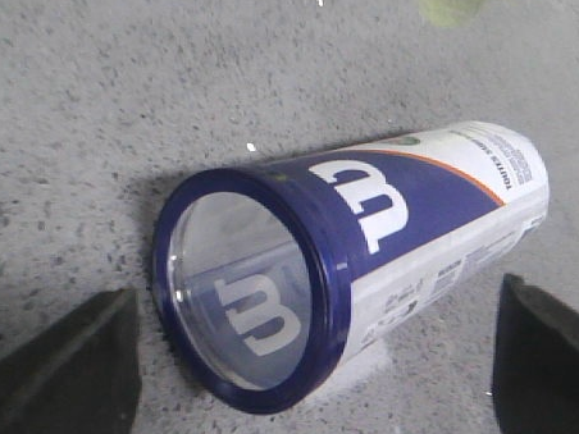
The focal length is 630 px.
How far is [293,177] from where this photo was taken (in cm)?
18.9

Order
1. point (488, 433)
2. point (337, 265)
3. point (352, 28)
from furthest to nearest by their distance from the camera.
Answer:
point (352, 28), point (488, 433), point (337, 265)

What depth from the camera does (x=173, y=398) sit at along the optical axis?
0.218 metres

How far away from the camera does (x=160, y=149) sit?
24.4 cm

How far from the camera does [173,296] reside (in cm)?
21.9

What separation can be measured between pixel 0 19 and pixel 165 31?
2.70 inches

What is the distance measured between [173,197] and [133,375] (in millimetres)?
105

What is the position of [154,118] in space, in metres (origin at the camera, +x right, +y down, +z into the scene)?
(-0.052, -0.038, 0.245)

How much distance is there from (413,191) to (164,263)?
0.298ft

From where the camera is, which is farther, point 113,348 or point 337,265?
point 337,265

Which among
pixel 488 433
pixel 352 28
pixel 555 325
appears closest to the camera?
pixel 555 325

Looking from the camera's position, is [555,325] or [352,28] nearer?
[555,325]

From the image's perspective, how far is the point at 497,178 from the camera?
27.6 centimetres

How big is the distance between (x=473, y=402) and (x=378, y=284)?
7.26 inches

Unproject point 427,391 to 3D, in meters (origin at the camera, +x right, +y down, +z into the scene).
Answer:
(0.069, 0.087, 0.318)

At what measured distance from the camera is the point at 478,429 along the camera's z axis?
340 mm

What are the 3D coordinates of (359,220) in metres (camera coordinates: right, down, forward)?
(0.022, 0.001, 0.193)

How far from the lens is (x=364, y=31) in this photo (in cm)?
37.9

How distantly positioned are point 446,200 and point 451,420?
0.143 meters

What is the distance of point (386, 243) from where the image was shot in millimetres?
200

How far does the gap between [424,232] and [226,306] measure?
7.7 cm

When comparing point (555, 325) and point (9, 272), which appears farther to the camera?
point (9, 272)

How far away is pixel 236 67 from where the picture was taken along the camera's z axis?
0.943 ft
